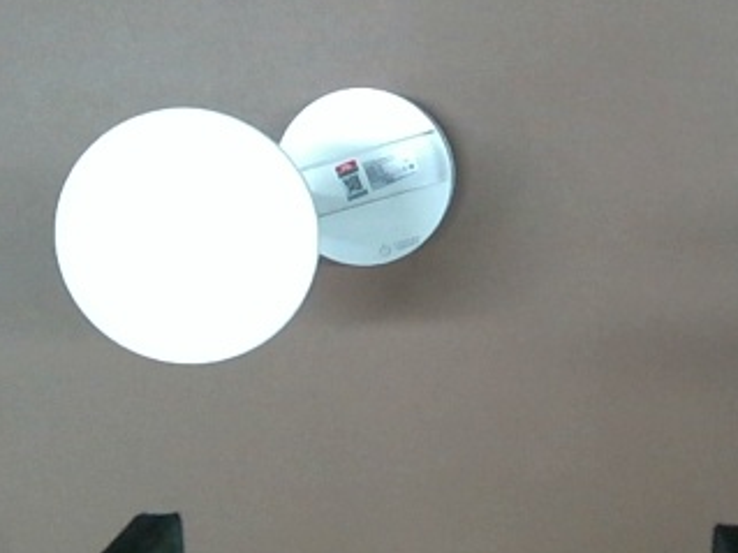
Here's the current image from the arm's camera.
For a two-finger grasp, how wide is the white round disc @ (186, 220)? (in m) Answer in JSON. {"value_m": 0.116}
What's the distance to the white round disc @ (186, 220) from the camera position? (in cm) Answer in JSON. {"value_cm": 40.5}
